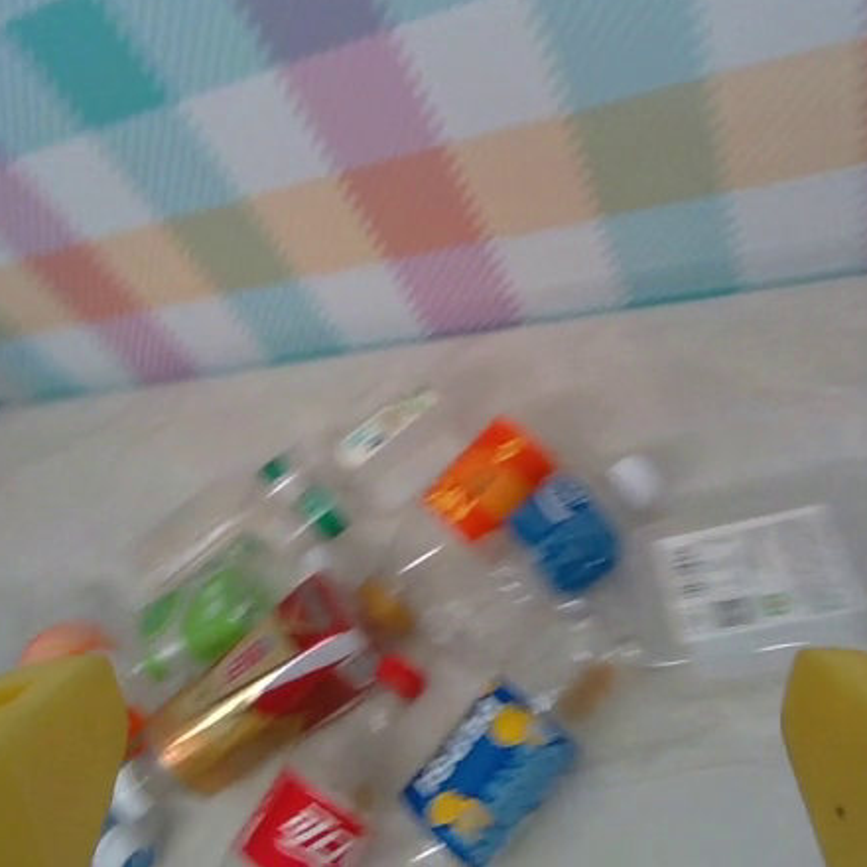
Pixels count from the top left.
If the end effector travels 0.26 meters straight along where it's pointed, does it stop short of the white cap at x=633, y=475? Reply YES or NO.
YES
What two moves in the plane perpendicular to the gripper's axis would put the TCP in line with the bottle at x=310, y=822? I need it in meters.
left: 0.067 meters and down: 0.291 meters
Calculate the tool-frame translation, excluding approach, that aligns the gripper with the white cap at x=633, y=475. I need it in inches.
right: 4.4 inches and down: 6.7 inches
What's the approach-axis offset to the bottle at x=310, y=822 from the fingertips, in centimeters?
18.7 centimeters
